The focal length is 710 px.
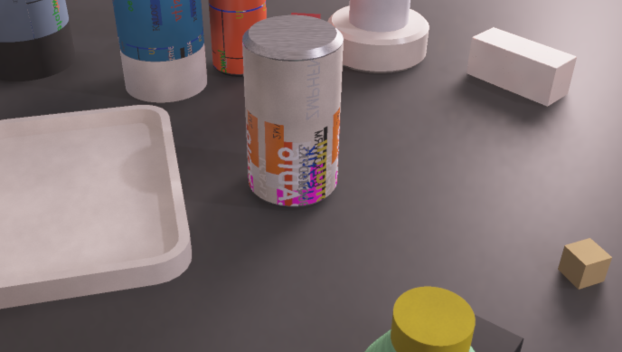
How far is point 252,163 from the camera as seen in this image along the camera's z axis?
499 mm

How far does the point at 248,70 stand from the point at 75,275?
167mm

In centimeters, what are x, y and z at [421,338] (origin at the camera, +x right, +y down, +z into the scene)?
(3.9, 5.8, 25.2)

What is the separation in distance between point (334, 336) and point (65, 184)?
0.243 meters

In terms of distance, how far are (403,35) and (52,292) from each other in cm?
40.3

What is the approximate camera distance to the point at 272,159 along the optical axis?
0.481 meters

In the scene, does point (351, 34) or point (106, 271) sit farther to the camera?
point (351, 34)

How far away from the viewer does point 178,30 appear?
0.599 meters

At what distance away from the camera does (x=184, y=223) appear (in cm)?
46.3

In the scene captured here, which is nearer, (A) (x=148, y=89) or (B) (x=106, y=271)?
(B) (x=106, y=271)

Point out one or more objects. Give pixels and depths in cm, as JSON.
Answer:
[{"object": "block", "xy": [521, 66], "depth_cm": 63.7}, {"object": "tray", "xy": [63, 210], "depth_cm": 49.5}, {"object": "can", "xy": [292, 109], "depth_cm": 45.6}, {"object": "cube", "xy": [584, 263], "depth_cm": 43.3}]

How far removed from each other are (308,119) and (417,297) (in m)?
0.214

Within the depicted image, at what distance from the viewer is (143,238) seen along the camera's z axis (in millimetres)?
472

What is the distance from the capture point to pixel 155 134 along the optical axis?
58.1cm

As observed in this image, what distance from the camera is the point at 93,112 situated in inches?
22.89

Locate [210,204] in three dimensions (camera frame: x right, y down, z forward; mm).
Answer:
(-73, 20, 509)

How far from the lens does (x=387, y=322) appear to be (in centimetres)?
41.7
